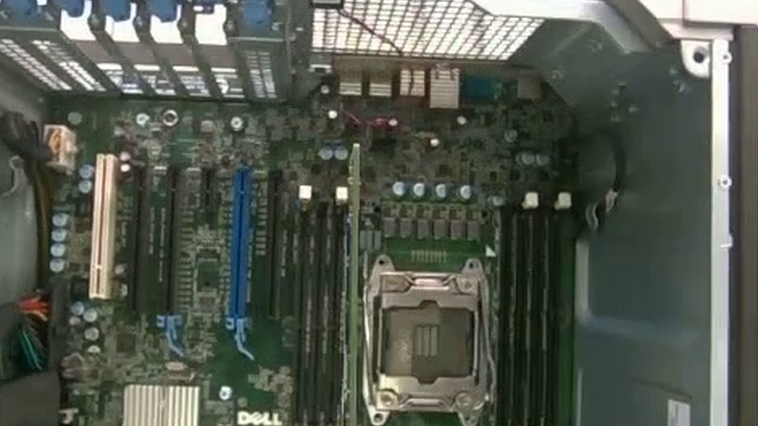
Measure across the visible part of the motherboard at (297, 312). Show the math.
Actual size: about 30.3 cm
Edges: (68, 319), (570, 304)
Apparent size = sqrt((570 - 68)^2 + (319 - 304)^2) = 502 px
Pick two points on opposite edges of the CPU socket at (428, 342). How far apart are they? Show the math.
Actual size: about 8.3 cm
Edges: (427, 410), (430, 272)
Apparent size = sqrt((430 - 427)^2 + (410 - 272)^2) = 138 px
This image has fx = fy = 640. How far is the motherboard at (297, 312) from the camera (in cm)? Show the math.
Depth = focal length * actual size / apparent size = 640 * 30.3 / 502 = 38.6 cm
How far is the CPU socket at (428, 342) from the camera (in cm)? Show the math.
Depth = focal length * actual size / apparent size = 640 * 8.3 / 138 = 38.5 cm
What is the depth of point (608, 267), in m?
0.357
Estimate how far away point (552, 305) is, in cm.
38.9
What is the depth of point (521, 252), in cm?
39.1
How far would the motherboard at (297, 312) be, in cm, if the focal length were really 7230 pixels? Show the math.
Depth = focal length * actual size / apparent size = 7230 * 30.3 / 502 = 436.4 cm
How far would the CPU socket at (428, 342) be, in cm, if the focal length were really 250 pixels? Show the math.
Depth = focal length * actual size / apparent size = 250 * 8.3 / 138 = 15.0 cm
